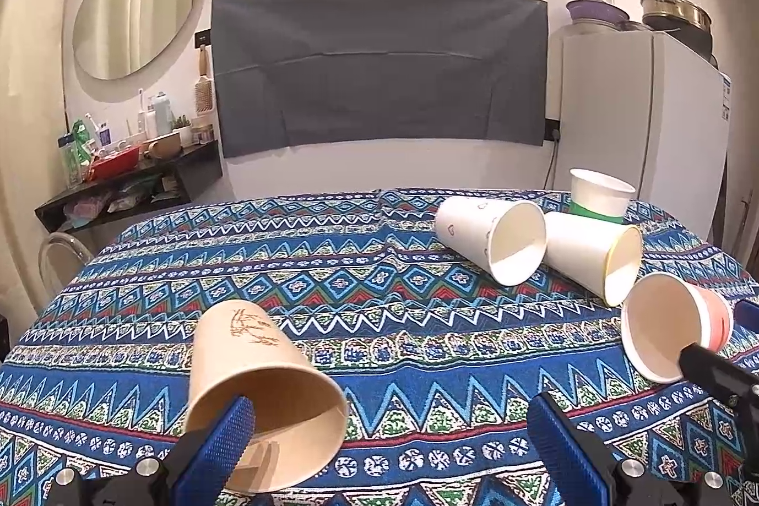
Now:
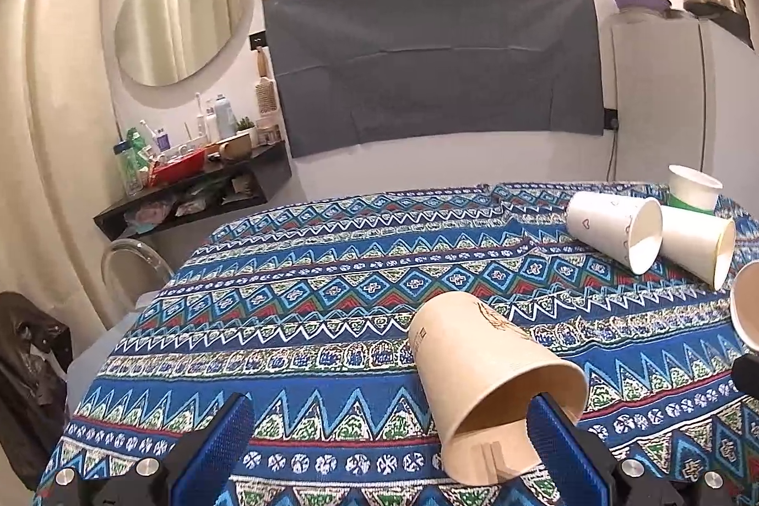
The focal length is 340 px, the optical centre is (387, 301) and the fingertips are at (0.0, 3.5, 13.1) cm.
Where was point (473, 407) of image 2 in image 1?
[193, 407]
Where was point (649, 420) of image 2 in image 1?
[453, 459]
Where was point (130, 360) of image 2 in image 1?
[27, 350]
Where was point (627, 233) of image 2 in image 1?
[487, 239]
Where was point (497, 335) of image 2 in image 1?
[230, 339]
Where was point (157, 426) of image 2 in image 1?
[31, 407]
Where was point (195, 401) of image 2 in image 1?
[59, 387]
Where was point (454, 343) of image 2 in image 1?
[204, 346]
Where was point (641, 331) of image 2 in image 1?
[485, 351]
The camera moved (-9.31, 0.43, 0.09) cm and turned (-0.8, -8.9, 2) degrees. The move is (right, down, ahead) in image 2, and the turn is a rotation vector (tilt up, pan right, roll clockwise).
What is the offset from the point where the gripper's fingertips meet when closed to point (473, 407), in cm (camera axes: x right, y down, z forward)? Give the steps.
Same point in image 1: (193, 407)
Lens distortion: too large to triangulate
Depth by eye ~ 11.4 cm
Right of the camera ~ 3.0 cm
Down from the camera ~ 3.8 cm
From the fingertips = (right, down, depth) - fingertips = (3.0, 3.8, 11.4) - (0.0, 3.5, 13.1) = (3.0, 0.3, -1.7) cm
Would closing now pinch that exact spot? maybe
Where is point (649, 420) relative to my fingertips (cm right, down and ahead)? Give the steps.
Same point in image 1: (453, 459)
Lens distortion: too large to triangulate
Depth by eye ~ 14.3 cm
Right of the camera ~ 15.1 cm
Down from the camera ~ 6.9 cm
From the fingertips = (right, down, depth) - fingertips = (15.1, 6.9, 14.3) - (0.0, 3.5, 13.1) = (15.1, 3.4, 1.2) cm
Would closing now pinch that exact spot? no
